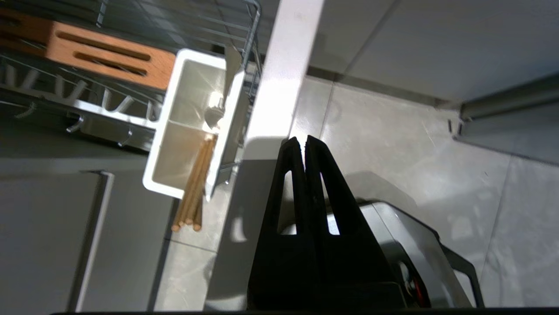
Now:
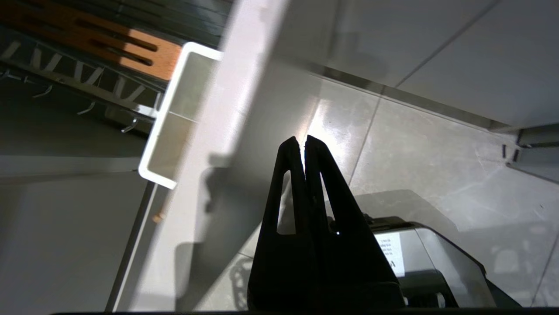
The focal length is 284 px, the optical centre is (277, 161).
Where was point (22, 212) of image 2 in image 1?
out of view
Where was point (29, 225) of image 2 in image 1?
out of view
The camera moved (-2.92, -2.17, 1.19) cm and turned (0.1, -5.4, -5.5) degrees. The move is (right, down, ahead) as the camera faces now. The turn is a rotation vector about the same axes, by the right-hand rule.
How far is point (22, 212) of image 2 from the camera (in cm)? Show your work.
Same point in image 1: out of view, so can't triangulate
Depth ≈ 27.8 cm
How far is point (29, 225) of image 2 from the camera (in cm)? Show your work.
Same point in image 1: out of view, so can't triangulate
Depth ≈ 28.8 cm
